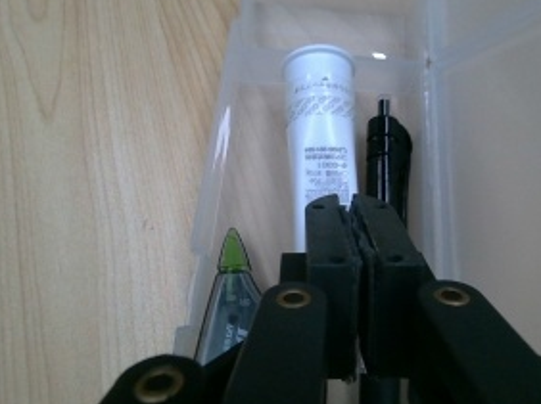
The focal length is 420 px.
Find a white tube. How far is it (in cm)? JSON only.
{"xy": [317, 69], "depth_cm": 13.4}
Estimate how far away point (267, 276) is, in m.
0.137
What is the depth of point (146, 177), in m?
0.148
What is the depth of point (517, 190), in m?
0.152
